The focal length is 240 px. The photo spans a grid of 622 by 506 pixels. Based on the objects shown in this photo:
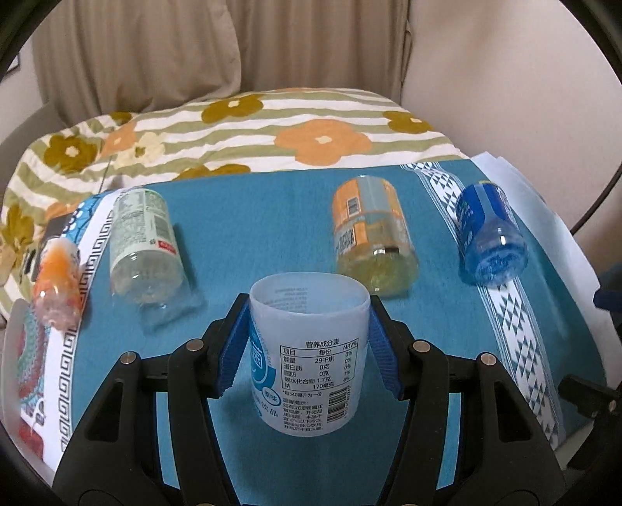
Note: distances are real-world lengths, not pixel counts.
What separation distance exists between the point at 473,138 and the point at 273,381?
104.1 centimetres

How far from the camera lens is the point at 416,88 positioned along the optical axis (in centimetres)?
99.9

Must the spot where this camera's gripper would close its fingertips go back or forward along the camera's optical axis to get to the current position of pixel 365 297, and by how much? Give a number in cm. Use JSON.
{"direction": "back", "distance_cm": 2.7}

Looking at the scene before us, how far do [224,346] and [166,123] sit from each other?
107.1cm

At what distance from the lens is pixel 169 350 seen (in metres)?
0.147

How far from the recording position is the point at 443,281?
0.623 feet

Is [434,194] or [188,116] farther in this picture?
[188,116]

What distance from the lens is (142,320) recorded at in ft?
0.523

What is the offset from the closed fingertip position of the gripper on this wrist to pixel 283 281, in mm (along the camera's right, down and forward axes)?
(-12, -14, -14)

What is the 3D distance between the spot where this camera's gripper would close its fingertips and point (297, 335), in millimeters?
49

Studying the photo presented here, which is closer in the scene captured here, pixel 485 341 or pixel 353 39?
pixel 485 341

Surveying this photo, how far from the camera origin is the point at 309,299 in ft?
0.364

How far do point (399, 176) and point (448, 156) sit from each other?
46.8 centimetres

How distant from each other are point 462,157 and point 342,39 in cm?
93.7

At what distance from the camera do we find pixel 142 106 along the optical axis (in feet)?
3.368

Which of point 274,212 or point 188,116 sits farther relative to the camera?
point 188,116

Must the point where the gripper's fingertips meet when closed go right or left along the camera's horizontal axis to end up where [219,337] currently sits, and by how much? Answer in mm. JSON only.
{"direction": "left", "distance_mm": 33}

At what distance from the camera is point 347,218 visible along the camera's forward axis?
0.547 ft

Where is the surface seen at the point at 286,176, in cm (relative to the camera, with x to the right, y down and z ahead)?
(-2.7, -7.4, 27.7)

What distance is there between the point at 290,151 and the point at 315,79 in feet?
2.621

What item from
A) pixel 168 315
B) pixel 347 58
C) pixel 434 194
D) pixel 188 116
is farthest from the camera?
pixel 347 58

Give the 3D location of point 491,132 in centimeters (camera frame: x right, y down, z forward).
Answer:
(67.4, -39.4, 63.0)

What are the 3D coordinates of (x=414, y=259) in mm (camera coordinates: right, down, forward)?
(69, 13, 147)

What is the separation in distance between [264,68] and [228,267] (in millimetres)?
1266

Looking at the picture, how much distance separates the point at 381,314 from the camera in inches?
3.72

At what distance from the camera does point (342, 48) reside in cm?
99.1

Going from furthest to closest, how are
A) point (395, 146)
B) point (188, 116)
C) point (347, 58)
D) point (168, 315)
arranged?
point (347, 58), point (188, 116), point (395, 146), point (168, 315)
